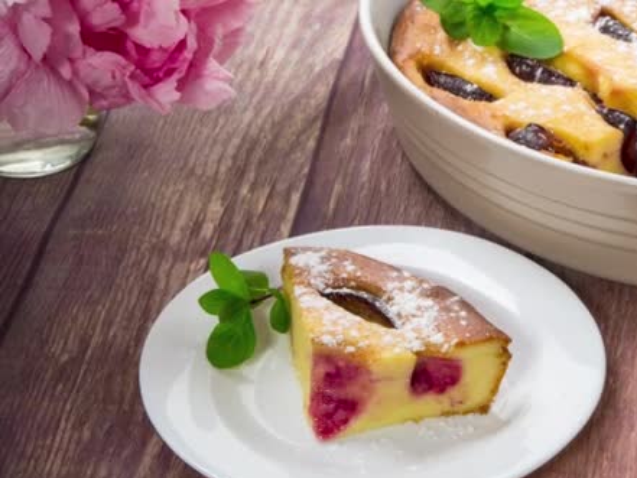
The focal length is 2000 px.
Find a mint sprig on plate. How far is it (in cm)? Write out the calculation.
Pixel: (239, 311)
Opposite edges: (234, 366), (241, 270)
Apparent size = √((241 − 234)² + (366 − 270)²) = 96 px
True size ≈ 4.1 cm
Depth = focal length × true size / apparent size = 2000 × 4.1 / 96 = 85.4 cm
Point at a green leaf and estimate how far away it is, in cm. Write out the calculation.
Pixel: (529, 33)
Opposite edges: (500, 20), (564, 48)
Apparent size = √((564 − 500)² + (48 − 20)²) = 70 px
True size ≈ 3.5 cm
Depth = focal length × true size / apparent size = 2000 × 3.5 / 70 = 100.0 cm
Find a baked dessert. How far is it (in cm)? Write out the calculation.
Pixel: (383, 344)
Opposite edges: (291, 306), (496, 390)
Apparent size = √((496 − 291)² + (390 − 306)²) = 222 px
True size ≈ 9.3 cm
Depth = focal length × true size / apparent size = 2000 × 9.3 / 222 = 83.8 cm
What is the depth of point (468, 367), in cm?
84.0
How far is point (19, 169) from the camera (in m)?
0.984
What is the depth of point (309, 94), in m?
1.065
